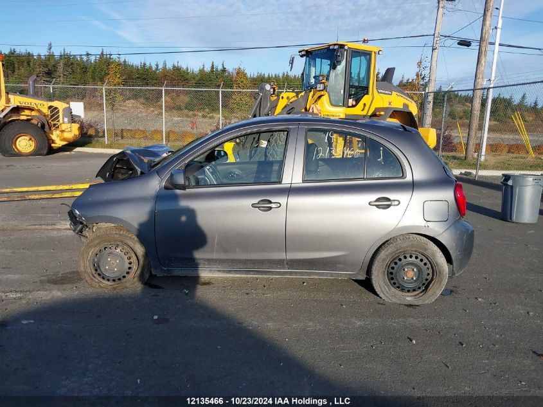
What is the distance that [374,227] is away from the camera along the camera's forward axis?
454 centimetres

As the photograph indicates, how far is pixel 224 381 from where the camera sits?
3.33 metres

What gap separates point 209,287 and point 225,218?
955mm

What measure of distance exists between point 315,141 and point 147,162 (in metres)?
2.29

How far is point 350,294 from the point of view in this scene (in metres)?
4.99

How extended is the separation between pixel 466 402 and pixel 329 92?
10.1 metres

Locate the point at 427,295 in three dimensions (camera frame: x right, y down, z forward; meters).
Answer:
(1.58, 0.93, 4.72)

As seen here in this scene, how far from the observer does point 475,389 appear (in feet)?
10.9

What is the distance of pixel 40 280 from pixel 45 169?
9997 millimetres

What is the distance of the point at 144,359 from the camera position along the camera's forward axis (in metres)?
3.60

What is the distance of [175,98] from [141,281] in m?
20.8

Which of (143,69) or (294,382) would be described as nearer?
(294,382)

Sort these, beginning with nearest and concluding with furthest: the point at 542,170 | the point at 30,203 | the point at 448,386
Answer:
1. the point at 448,386
2. the point at 30,203
3. the point at 542,170

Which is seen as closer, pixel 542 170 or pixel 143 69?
pixel 542 170

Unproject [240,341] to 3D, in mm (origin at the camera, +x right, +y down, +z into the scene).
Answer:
(-260, 1161, 3934)

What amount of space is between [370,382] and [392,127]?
257cm

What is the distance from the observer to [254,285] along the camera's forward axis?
5176 mm

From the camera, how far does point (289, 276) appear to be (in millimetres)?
4762

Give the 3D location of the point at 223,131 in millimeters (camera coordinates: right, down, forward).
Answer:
(-489, -739, 4789)

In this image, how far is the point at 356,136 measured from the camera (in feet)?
15.4

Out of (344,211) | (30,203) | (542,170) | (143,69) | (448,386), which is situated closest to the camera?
(448,386)

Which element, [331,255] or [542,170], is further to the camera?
[542,170]

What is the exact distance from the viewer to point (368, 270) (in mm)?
4750
